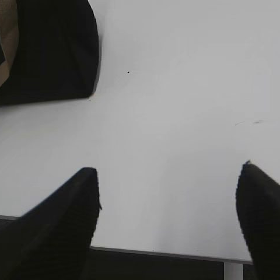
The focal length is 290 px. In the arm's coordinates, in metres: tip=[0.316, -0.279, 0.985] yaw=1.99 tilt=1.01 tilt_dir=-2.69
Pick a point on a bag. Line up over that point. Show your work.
Bag: pixel (48, 47)
Spot straight below the gripper: (174, 269)
Offset right in the picture ≈ -0.158 m
Offset up in the picture ≈ 0.254 m
Picture right, in the arm's axes = (cos(yaw), sin(yaw)) = (cos(1.99), sin(1.99)) = (-0.407, 0.913)
Picture up, in the arm's axes = (-sin(yaw), cos(yaw)) = (-0.913, -0.407)
Move = offset right × picture right + offset up × picture up = -0.158 × (-0.407, 0.913) + 0.254 × (-0.913, -0.407) = (-0.168, -0.248) m
New position = tip + move = (0.316, -0.279) + (-0.168, -0.248) = (0.148, -0.527) m
Length of the move = √((-0.168)² + (-0.248)²) = 0.300 m
Lined up to begin with (within 0.02 m)? 0.300 ≥ 0.02, so no
